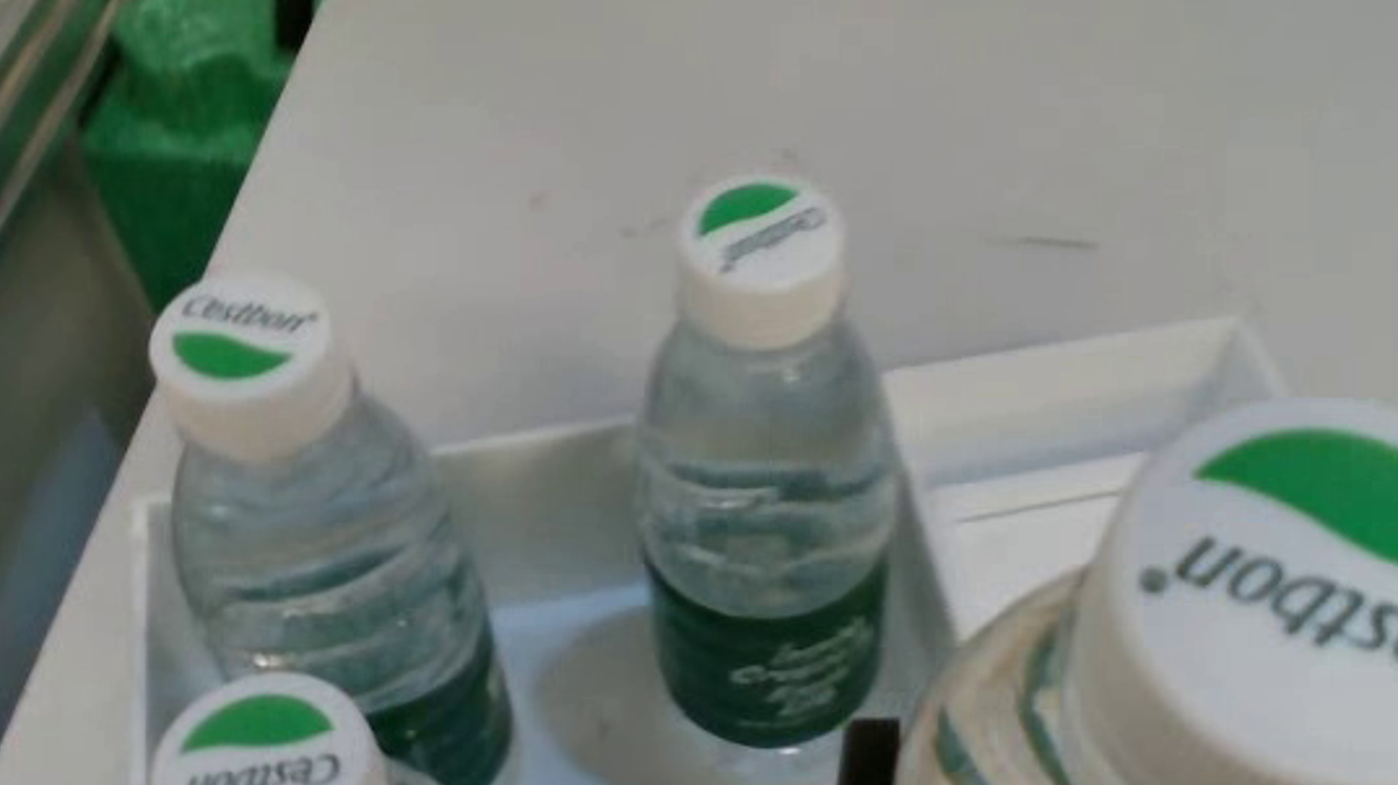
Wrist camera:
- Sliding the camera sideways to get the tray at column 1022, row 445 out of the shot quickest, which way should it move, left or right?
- Left.
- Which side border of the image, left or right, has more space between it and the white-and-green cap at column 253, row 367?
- Right.
